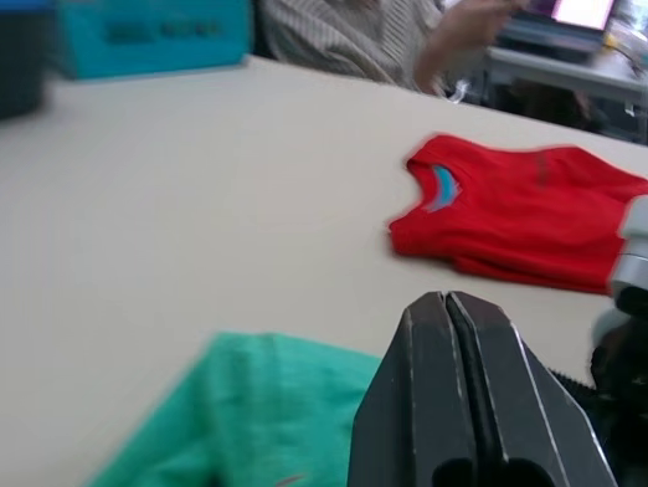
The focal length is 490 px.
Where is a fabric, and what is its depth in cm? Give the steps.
Pixel: (327, 29)
Edge pixels: (267, 29), (430, 29)
Size in the image = 430 - 267 = 163 px
Physical size ≈ 29.8 cm
Distance from the camera = focal length · physical size / size in the image = 490 · 29.8 / 163 = 89.6 cm
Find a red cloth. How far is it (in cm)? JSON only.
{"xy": [534, 218], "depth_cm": 37.5}
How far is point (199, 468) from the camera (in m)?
0.158
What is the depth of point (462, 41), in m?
0.890
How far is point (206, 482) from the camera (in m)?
0.157
